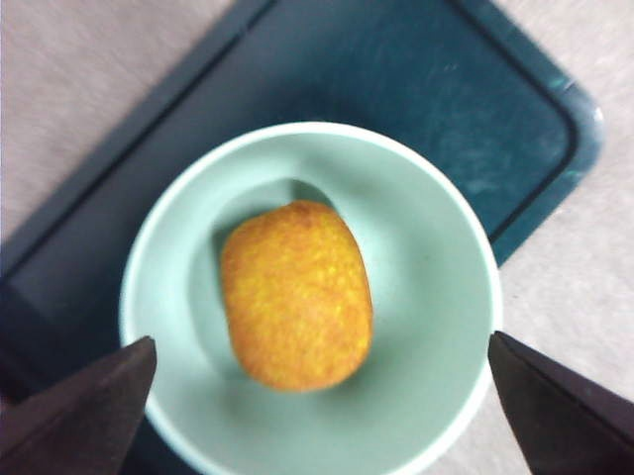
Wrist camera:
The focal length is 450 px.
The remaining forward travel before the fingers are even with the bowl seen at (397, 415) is 3.0 centimetres.
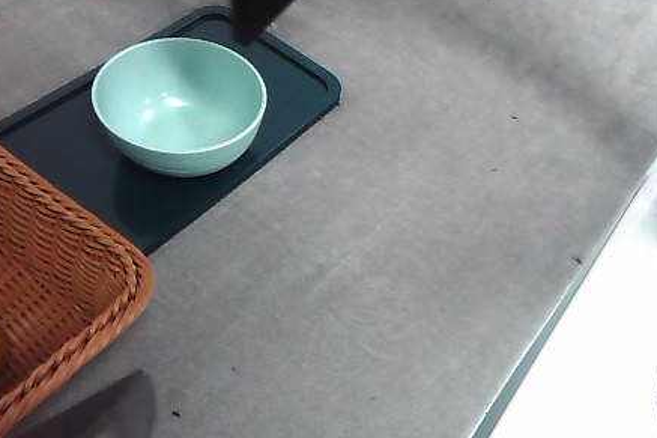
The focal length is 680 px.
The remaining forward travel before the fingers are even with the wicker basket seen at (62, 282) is 29.6 centimetres.
